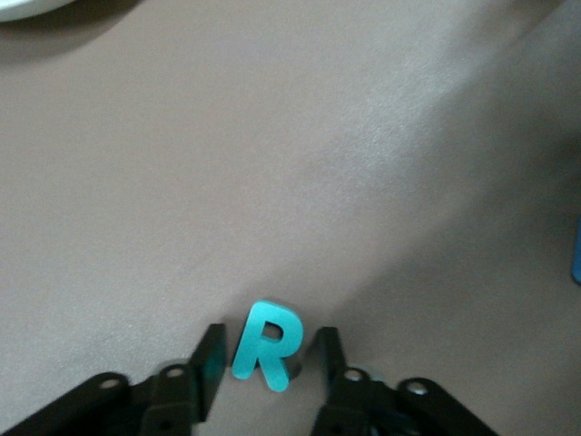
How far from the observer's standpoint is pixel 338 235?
0.528ft

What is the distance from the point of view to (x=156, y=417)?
0.09 m

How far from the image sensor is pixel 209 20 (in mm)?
172

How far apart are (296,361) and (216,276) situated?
0.05m

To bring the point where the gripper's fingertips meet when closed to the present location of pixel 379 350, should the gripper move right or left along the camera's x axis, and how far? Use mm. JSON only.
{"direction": "right", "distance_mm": 49}

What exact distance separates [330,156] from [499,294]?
0.323 feet

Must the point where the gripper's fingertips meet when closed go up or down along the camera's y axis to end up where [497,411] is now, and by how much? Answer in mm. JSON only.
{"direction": "down", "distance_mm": 20}

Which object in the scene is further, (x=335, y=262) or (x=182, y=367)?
(x=335, y=262)

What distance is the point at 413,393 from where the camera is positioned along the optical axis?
0.344 ft

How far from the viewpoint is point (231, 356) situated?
15.7 centimetres

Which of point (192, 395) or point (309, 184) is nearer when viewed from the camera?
point (192, 395)

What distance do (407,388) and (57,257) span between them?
0.521 feet

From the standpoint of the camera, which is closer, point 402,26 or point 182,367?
point 182,367

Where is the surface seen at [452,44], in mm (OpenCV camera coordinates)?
(77, -85, 168)

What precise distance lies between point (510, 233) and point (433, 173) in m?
0.04

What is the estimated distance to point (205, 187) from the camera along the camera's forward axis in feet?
0.54

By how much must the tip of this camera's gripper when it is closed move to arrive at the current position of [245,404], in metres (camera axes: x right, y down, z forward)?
(-0.011, 0.018, -0.010)

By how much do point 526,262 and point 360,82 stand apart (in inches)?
4.45

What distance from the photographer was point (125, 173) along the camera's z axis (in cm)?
16.6

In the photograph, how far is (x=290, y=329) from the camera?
15.1 centimetres

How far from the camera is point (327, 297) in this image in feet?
0.52

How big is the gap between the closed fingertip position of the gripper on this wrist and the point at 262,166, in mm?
88

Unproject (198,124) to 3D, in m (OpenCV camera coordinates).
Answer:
(-0.045, -0.046, 0.167)

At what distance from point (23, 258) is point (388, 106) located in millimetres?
186

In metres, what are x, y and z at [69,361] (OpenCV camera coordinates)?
(-0.101, 0.063, 0.158)
